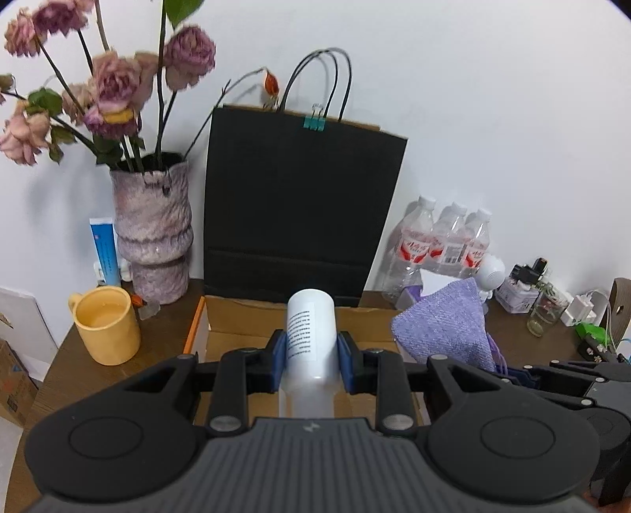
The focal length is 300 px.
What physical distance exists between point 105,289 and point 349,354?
41.7 centimetres

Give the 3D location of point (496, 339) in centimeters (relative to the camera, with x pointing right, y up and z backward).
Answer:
(39.8, -16.2, -53.6)

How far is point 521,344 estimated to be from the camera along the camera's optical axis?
1.751 ft

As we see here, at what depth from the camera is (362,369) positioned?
103 millimetres

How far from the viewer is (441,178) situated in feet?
1.69

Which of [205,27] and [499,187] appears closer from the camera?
[205,27]

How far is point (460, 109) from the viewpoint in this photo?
440mm

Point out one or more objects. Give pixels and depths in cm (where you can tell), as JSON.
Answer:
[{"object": "white bottle", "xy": [310, 336], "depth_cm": 14.0}, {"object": "yellow mug", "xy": [107, 324]}]

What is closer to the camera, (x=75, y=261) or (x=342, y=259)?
(x=342, y=259)

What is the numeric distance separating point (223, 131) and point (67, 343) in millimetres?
412

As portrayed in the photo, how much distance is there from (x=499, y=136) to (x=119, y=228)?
2.322 ft

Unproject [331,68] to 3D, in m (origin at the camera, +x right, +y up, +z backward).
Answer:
(0.030, 0.314, -0.394)

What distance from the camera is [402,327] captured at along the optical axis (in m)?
0.21

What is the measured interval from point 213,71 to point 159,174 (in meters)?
0.19

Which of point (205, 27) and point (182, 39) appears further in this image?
point (205, 27)

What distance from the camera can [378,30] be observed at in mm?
359

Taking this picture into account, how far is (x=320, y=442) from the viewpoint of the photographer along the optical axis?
0.05 m

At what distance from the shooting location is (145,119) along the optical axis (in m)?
0.40
